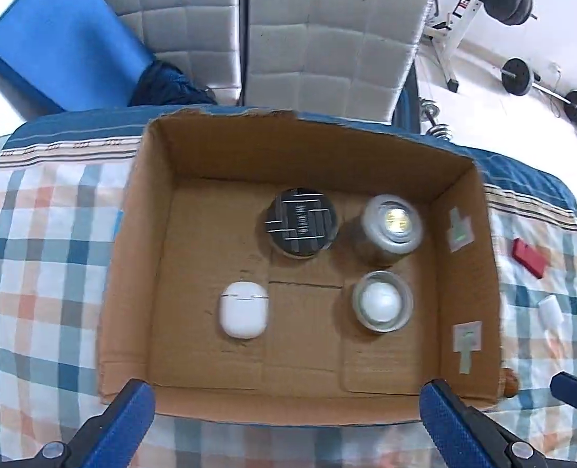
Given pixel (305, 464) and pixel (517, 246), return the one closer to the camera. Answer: Going with pixel (305, 464).
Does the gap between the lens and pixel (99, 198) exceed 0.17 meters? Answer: yes
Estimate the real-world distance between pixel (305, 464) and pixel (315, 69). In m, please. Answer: Approximately 0.773 meters.
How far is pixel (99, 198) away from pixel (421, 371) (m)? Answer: Somewhere around 0.430 meters.
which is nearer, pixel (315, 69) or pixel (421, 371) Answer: Going with pixel (421, 371).
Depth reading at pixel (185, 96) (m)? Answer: 0.756 meters or so.
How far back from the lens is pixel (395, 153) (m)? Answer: Close to 0.311 meters.
